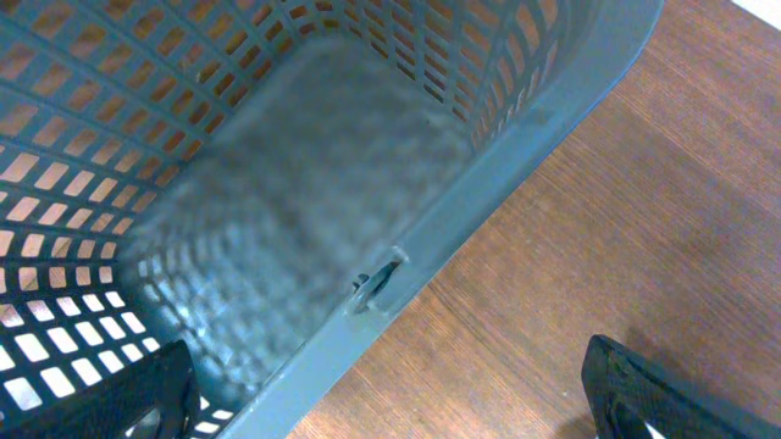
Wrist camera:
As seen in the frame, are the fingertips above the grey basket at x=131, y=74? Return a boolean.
false

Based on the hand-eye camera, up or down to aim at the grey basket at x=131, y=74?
up

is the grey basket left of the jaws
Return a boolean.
true

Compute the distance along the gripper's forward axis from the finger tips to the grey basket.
around 23.6 cm

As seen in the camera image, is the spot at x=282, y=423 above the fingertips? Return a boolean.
false

